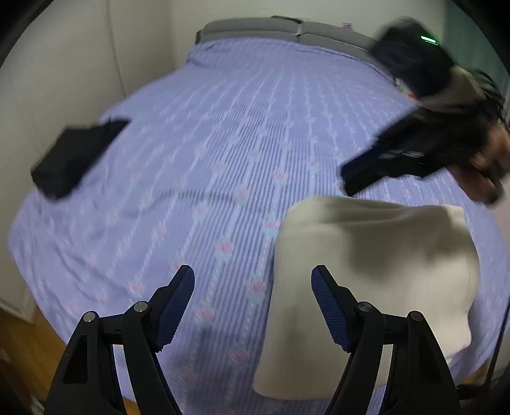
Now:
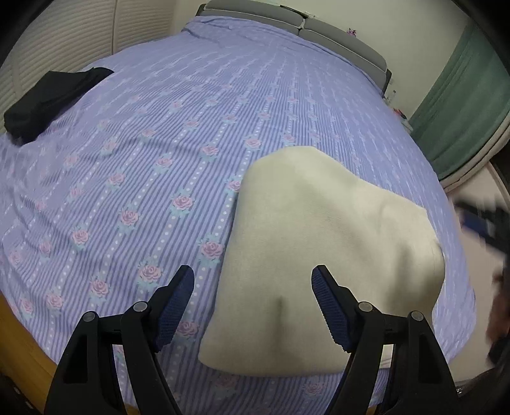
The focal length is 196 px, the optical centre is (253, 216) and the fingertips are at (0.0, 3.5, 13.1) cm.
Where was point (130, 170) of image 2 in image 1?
[172, 223]
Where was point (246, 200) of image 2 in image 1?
[281, 243]
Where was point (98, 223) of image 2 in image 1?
[151, 274]
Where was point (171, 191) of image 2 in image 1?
[213, 238]
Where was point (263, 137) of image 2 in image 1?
[290, 168]
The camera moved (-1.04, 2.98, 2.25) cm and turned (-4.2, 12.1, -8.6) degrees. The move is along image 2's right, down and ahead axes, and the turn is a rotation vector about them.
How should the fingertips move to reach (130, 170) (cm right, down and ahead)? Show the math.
Same point in image 1: (172, 223)
Lens distortion: too large to triangulate
Depth ≈ 21.8 cm
Right of the camera ≈ -16.3 cm
Down from the camera ≈ -6.1 cm
From the fingertips = (right, down, depth) - fingertips = (-16.3, -6.1, 21.8) - (0.0, 3.5, 13.1) = (-16.3, -9.6, 8.7) cm
Between the fingers? no
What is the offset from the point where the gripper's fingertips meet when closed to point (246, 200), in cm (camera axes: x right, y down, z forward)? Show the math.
Same point in image 1: (281, 243)
Lens distortion: small
Corrected for the turn = (281, 243) rotated by (4.2, -12.1, 8.6) degrees = (236, 229)
Shift in y = 229 - 200 = 29 px
Pixels from centre = 229 - 216 = 13 px
Depth = (focal length * move down - pixels from centre * move ahead) / shift = (196 * 2.98 - 13 * 2.25) / 29 = (584.08 - 29.25) / 29 = 554.83 / 29 = 19.1 cm
Right of the camera = (x - centre x) * depth / focal length = (246 - 253) * 19.1 / 196 = -0.7 cm
Down from the camera = (y - centre y) * depth / focal length = (200 - 216) * 19.1 / 196 = -1.6 cm
From the fingertips = (right, down, depth) - fingertips = (-0.7, -1.6, 19.1) - (0.0, 3.5, 13.1) = (-0.7, -5.1, 6.0) cm
Between the fingers? no
